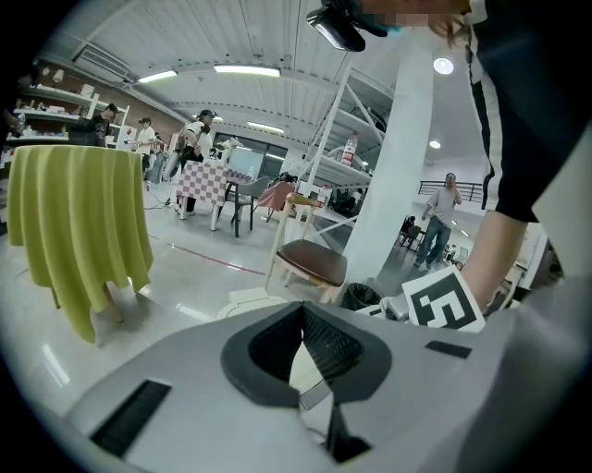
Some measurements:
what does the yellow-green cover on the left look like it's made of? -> Draped cloth fabric
Is the black basket at x=362, y=297 less than 50 in away from where the picture was taken? True or false? -> True.
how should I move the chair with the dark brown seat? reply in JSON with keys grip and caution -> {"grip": "hold it by the frame", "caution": "lift it rather than drag it, and keep the legs clear of the floor and nearby objects"}
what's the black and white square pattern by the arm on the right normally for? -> It's a marker that lets a camera track position and orientation.
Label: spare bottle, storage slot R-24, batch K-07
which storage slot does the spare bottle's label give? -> R-24
